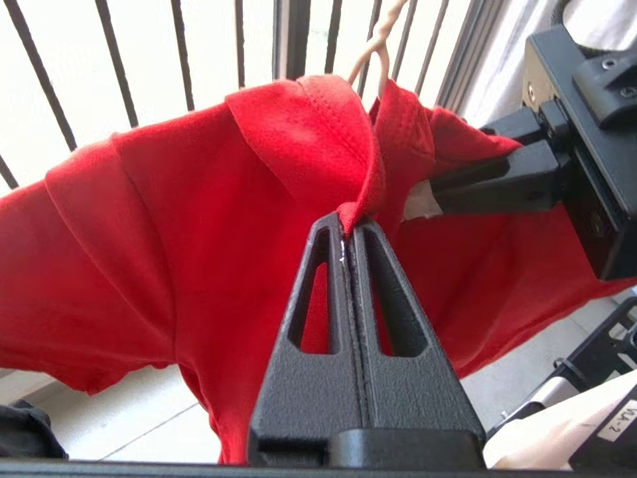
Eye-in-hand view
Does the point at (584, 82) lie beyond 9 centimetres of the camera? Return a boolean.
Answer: true
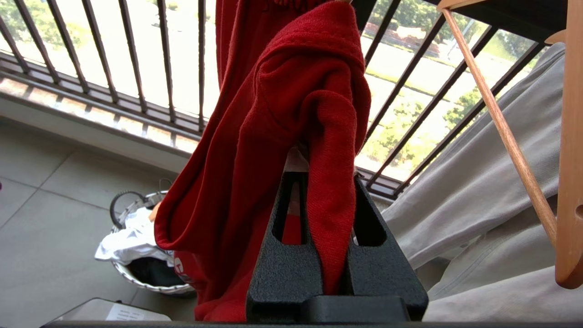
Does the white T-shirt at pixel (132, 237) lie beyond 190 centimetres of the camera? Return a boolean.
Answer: false
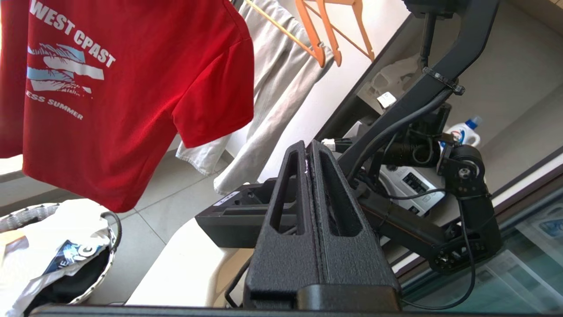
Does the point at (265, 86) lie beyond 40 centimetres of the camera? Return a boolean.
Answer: true
